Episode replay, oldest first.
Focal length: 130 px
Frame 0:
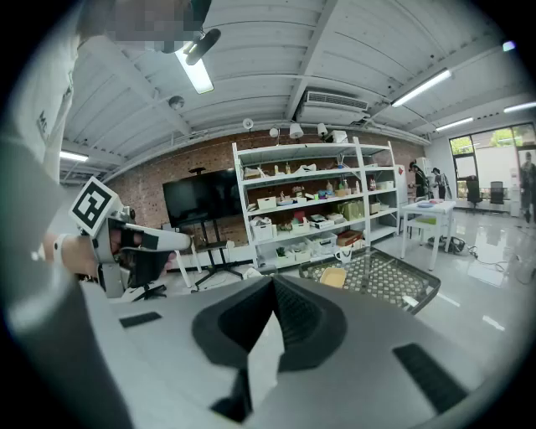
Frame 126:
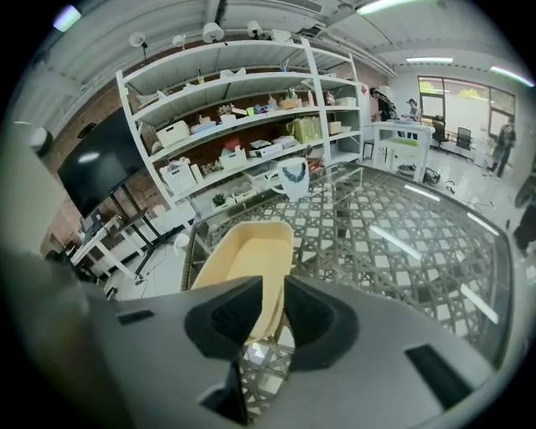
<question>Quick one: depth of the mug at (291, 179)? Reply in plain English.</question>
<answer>The estimated depth of the mug at (291, 179) from the camera is 0.29 m.</answer>
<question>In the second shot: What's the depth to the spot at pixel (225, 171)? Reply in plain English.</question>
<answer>The picture puts the spot at pixel (225, 171) at a depth of 1.17 m.</answer>
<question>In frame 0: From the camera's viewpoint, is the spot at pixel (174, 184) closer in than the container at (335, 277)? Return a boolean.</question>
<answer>false</answer>
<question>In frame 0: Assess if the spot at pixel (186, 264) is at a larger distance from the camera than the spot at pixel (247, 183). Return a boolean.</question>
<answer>true</answer>
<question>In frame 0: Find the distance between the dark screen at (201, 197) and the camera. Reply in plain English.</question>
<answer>The dark screen at (201, 197) is at a depth of 1.74 m.</answer>
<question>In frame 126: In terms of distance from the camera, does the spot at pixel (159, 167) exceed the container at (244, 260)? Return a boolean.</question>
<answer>true</answer>
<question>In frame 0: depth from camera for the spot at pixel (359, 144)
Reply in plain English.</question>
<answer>Along the camera's viewing axis, the spot at pixel (359, 144) is 1.78 m out.</answer>
